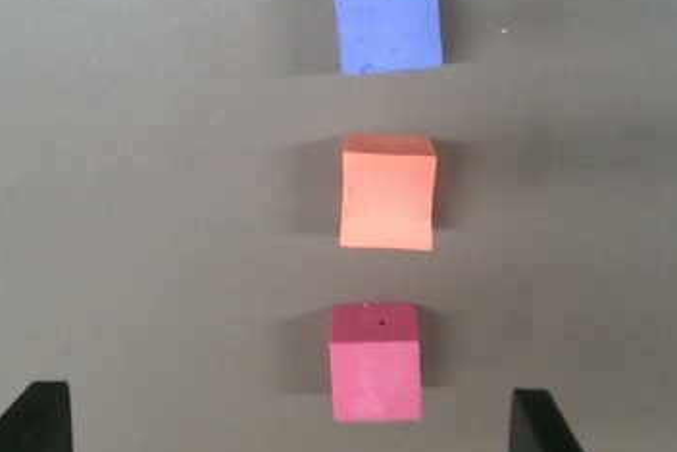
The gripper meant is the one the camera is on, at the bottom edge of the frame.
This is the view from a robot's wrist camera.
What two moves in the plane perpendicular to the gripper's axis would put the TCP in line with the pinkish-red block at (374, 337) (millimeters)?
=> 34 millimeters right, then 94 millimeters down
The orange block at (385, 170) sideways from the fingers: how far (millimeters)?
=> 39 millimeters right
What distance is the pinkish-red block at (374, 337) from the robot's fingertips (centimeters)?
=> 34.6 centimeters
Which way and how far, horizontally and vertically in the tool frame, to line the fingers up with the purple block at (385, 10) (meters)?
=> 0.038 meters right, then 0.119 meters up
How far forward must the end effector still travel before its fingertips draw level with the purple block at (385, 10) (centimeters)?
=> 29.2 centimeters
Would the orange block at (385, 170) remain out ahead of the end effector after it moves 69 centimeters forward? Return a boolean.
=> false
